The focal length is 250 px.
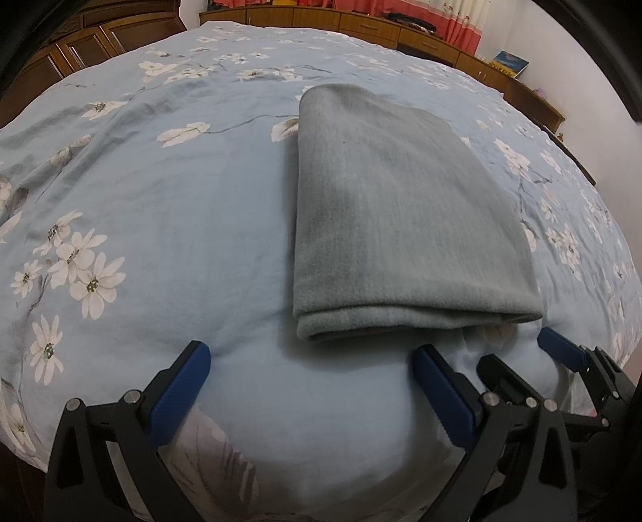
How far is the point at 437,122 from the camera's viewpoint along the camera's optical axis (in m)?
0.183

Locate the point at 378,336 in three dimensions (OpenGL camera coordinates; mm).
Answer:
(31, -28, -107)

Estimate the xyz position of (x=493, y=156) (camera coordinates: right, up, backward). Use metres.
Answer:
(0.285, 0.184, -0.271)

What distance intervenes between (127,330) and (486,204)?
0.731 ft

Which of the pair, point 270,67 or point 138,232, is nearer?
point 138,232

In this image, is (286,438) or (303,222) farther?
(303,222)

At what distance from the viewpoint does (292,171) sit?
0.163 metres

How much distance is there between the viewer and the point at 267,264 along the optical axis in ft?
0.395

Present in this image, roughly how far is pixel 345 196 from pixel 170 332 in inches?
3.85

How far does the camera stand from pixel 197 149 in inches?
6.79

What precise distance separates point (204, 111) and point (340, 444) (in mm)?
317

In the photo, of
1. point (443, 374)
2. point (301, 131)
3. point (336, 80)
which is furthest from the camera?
point (336, 80)

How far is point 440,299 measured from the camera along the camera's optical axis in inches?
3.35

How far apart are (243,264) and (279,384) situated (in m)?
0.060

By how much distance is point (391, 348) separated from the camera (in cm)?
10.4

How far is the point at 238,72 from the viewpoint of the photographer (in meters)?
0.297

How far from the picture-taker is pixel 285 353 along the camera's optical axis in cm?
9.8

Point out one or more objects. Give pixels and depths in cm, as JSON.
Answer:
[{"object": "blue floral bedspread", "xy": [160, 209], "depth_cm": 13.2}, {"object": "grey pants", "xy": [401, 224], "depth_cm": 10.4}]
